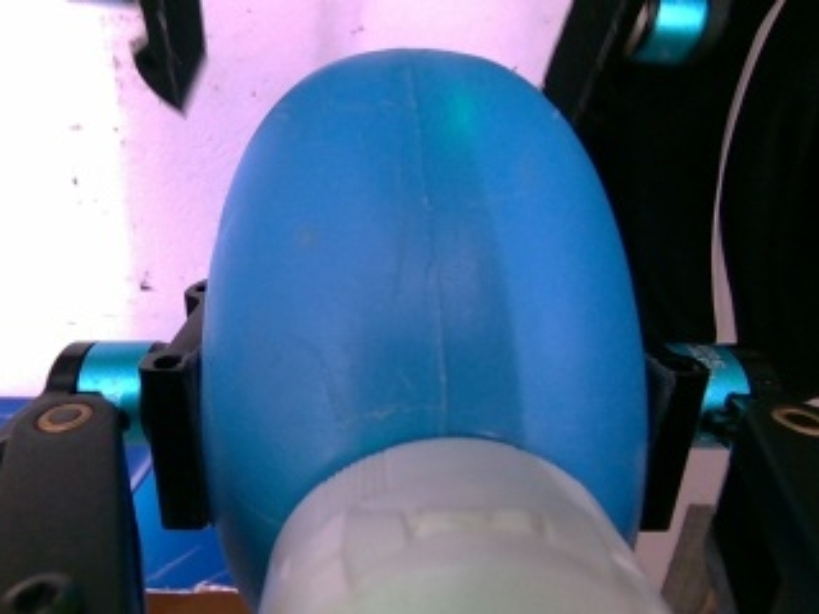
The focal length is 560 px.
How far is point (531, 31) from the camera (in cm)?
31.2
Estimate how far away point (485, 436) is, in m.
0.068
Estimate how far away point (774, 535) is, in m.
0.062
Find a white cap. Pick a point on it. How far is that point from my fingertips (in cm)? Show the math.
Where the fingertips would meet: at (398, 317), depth ≈ 11.2 cm
White cap: at (451, 528), depth ≈ 5.4 cm
Forward = object depth - fingertip depth = 5.4 - 11.2 = -5.8 cm
Right of the fingertips ≈ 0.0 cm
Down from the fingertips ≈ 1.9 cm
Straight-line distance = √(forward² + right² + down²) = √((-5.8)² + 0.0² + 1.9²) = 6.1 cm
